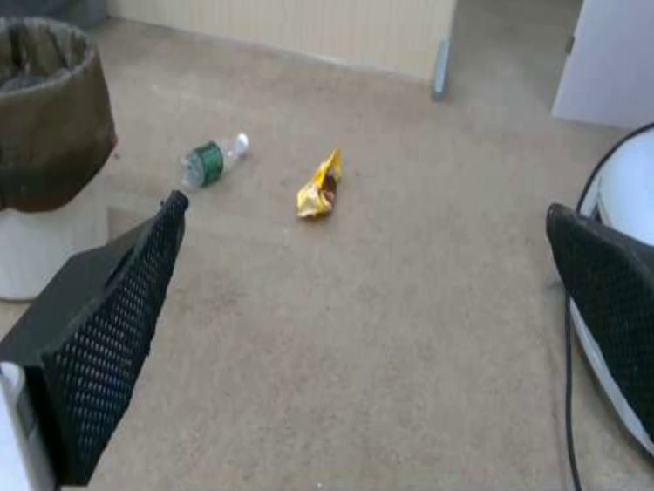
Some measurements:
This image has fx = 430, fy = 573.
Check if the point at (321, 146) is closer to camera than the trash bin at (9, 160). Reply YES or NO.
NO
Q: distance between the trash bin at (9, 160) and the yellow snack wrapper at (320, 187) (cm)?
53.8 centimetres
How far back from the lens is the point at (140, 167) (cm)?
93.0 centimetres
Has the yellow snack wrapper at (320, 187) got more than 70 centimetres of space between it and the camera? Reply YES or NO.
YES
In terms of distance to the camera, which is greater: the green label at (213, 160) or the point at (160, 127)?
the point at (160, 127)
